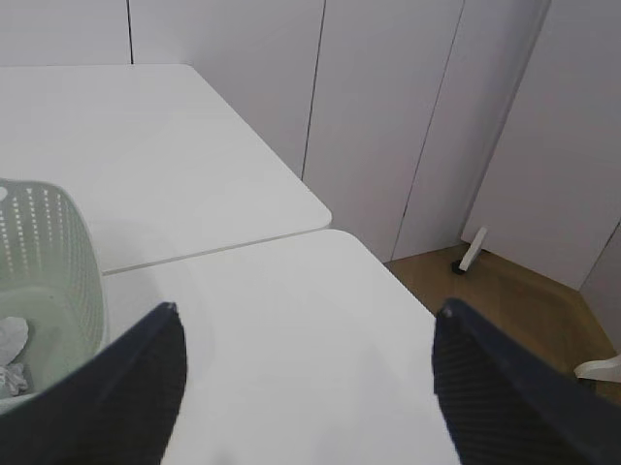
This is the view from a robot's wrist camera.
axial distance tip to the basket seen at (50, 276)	0.24 meters
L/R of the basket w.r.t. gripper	Left
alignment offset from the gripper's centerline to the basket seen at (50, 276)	Left 0.21 meters and down 0.14 meters
